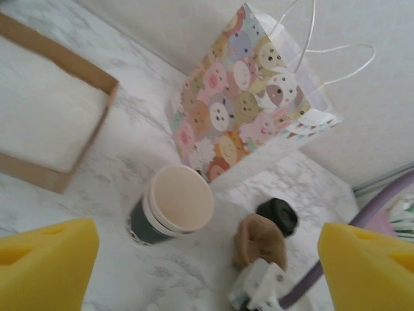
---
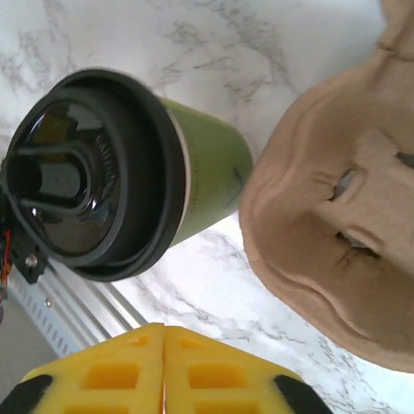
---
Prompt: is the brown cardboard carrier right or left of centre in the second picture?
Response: Right

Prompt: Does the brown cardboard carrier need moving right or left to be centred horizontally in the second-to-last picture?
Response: Right

